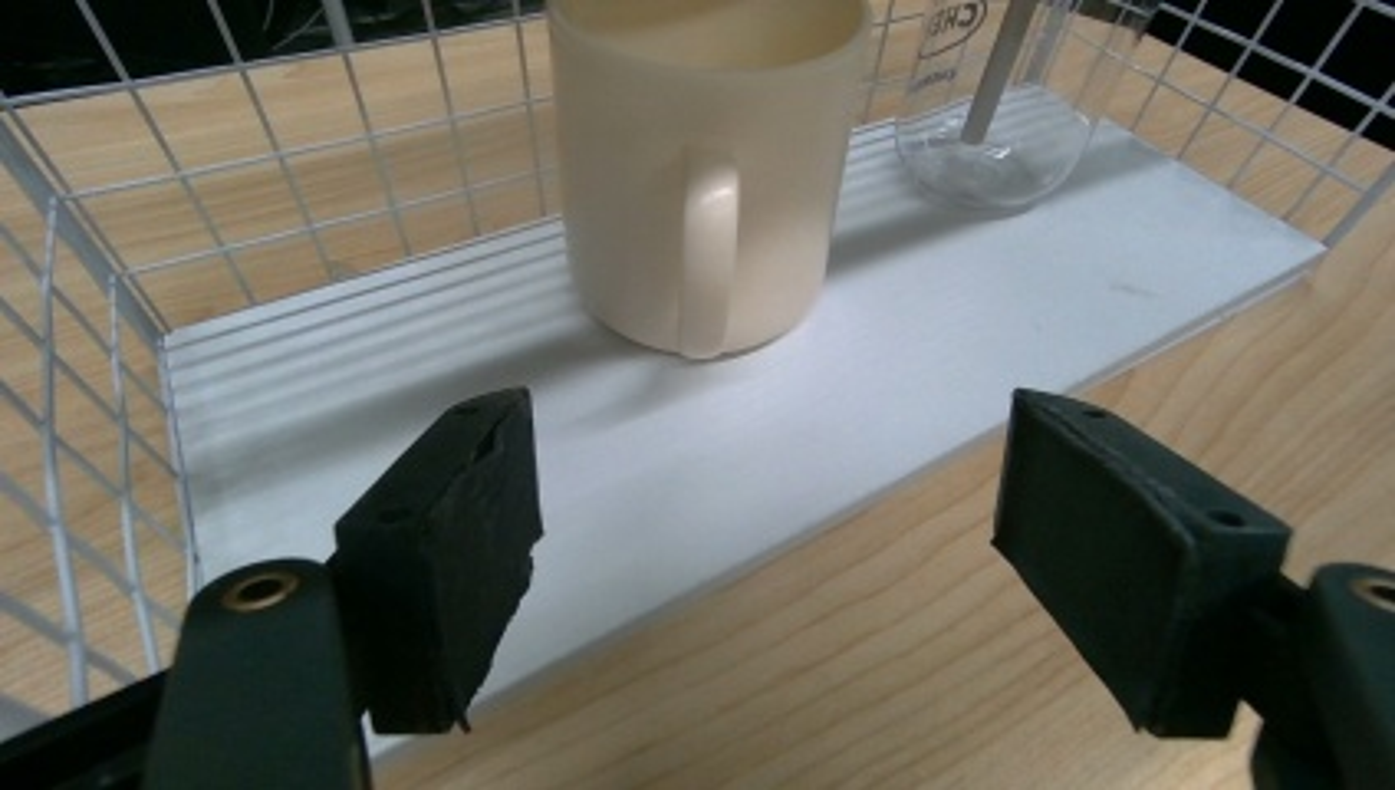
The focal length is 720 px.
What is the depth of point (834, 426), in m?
0.21
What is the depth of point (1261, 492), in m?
0.22
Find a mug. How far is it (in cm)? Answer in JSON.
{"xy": [705, 87], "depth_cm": 15.6}
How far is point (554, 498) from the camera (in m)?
0.19
